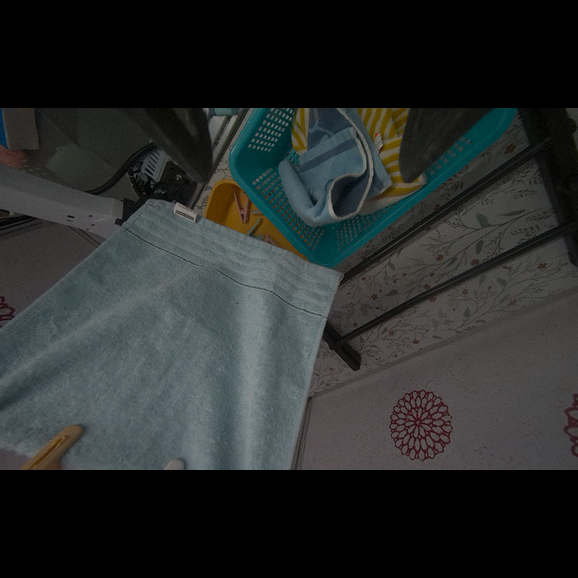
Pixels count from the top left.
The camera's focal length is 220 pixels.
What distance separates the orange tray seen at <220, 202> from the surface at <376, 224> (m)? 0.343 meters.
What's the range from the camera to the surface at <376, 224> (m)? 0.378 meters.
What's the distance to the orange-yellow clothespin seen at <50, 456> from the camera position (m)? 0.167 meters.
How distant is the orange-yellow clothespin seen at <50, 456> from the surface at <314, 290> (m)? 0.265 meters.
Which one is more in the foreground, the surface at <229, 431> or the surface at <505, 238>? The surface at <229, 431>.
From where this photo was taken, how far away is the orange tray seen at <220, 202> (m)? 0.511 meters.
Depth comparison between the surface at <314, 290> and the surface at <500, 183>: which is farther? The surface at <500, 183>.
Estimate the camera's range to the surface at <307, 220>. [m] 0.319 meters.
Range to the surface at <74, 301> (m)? 0.237 meters.
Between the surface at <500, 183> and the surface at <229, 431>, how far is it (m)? 0.560 meters.
